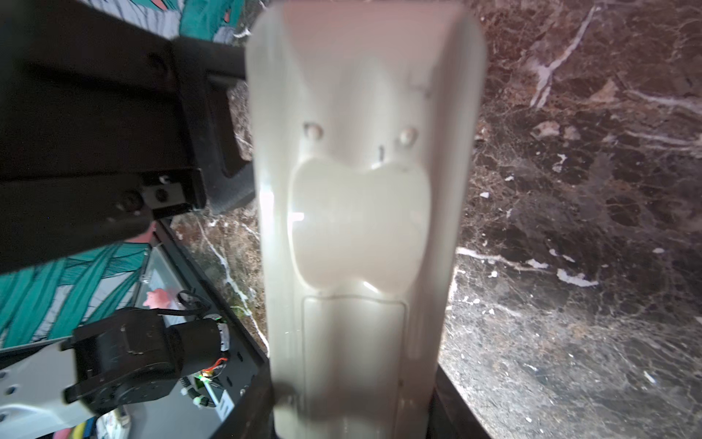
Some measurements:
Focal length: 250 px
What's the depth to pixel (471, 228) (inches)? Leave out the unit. 8
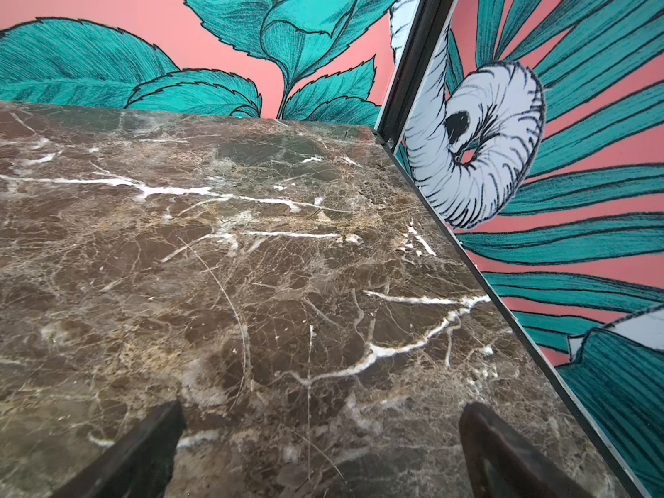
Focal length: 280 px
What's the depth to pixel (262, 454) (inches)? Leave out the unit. 6
